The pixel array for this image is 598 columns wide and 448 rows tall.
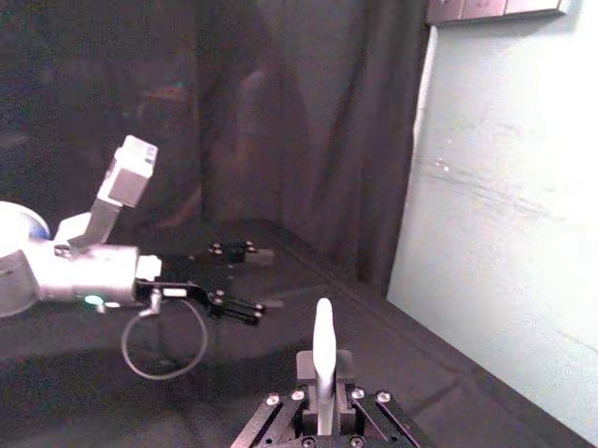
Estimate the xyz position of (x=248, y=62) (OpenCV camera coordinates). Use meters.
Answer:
(-0.106, -0.343, 0.771)

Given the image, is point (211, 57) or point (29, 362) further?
point (211, 57)

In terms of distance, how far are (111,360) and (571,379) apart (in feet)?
2.521

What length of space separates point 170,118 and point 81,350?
48.7 cm

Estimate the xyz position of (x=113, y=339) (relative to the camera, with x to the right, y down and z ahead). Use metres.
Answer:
(-0.237, 0.147, 0.469)

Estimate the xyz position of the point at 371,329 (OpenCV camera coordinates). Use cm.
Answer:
(10.6, 15.2, 53.2)

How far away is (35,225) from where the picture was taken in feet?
1.199

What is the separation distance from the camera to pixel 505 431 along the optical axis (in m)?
0.386

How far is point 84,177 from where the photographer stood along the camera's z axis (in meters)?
0.744

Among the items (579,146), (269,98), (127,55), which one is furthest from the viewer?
(269,98)

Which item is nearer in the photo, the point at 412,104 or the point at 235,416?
the point at 235,416

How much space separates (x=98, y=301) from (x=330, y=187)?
25.43 inches

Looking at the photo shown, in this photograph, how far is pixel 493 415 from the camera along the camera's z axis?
1.324 feet

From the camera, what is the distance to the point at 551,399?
702mm

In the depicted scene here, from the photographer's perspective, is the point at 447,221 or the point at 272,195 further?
the point at 272,195

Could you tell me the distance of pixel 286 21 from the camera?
29.84 inches

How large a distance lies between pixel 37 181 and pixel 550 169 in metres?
0.963

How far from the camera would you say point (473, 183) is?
0.782 metres

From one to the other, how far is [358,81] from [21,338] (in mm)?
768

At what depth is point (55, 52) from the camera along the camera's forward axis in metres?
0.644

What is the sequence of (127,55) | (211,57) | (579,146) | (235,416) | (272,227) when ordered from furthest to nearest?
(272,227) > (211,57) > (127,55) > (579,146) > (235,416)

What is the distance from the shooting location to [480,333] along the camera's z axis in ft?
2.650

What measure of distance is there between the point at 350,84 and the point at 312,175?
22.8 cm
